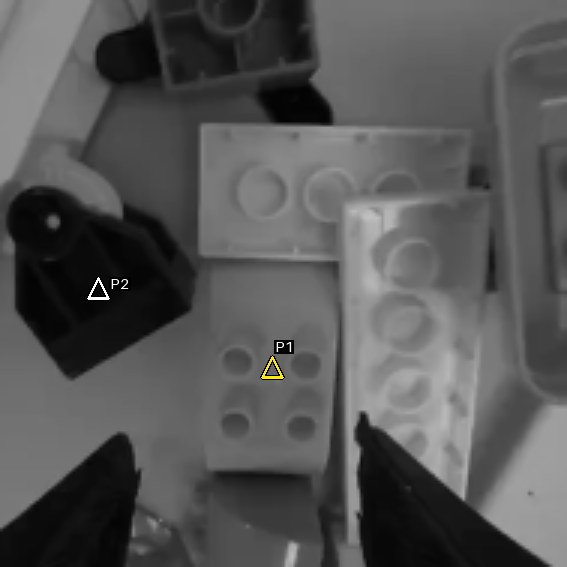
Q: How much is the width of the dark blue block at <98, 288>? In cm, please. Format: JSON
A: {"value_cm": 3.2}
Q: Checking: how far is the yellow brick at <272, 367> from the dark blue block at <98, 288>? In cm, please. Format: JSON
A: {"value_cm": 4.6}
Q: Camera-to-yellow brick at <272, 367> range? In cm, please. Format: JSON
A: {"value_cm": 11.4}
